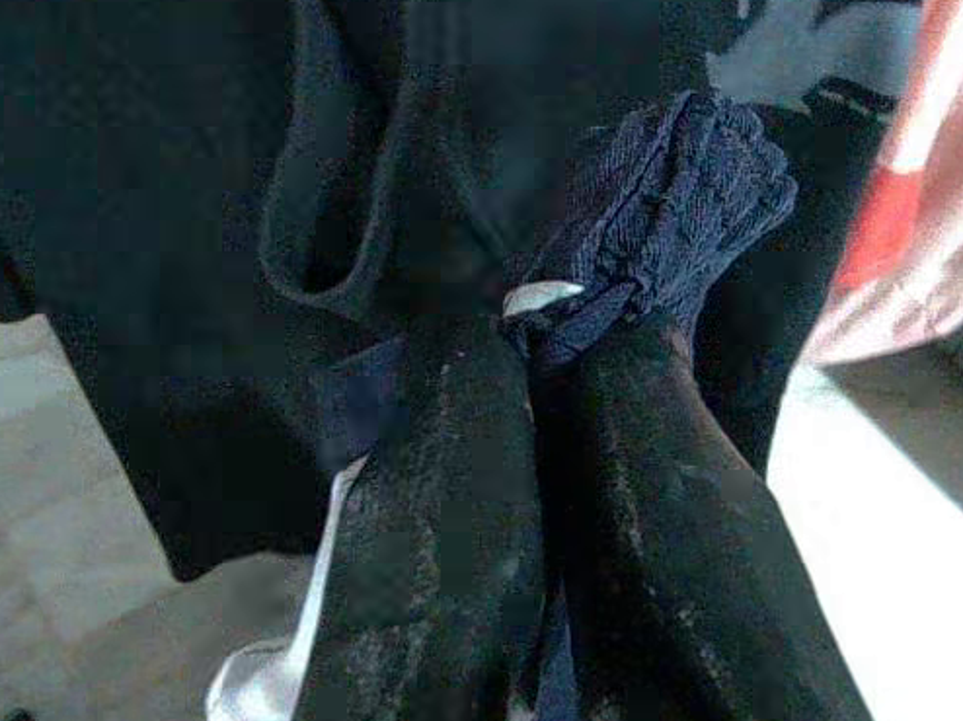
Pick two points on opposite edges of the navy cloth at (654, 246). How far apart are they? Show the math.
Actual size ≈ 2.1 cm
Edge pixels: (572, 183), (708, 288)
Size in the image = √((708 - 572)² + (288 - 183)²) = 172 px
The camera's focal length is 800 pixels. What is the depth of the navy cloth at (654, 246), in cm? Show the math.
Depth = focal length × actual size / size in the image = 800 × 2.1 / 172 = 9.8 cm
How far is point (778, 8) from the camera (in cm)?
22.2
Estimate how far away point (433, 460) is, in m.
0.064
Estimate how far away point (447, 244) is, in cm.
27.6
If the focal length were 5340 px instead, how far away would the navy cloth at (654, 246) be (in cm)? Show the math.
Depth = focal length × actual size / size in the image = 5340 × 2.1 / 172 = 65.2 cm
